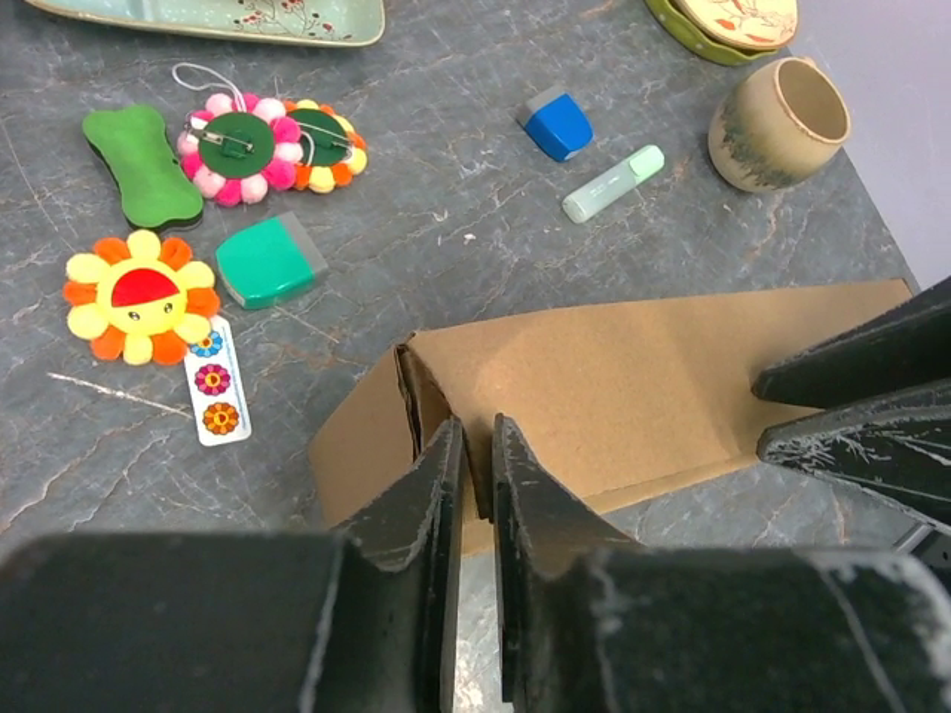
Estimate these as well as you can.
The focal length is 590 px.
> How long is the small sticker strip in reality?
57 millimetres
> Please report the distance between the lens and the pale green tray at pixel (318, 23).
396 millimetres
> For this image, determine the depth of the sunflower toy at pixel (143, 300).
289 millimetres
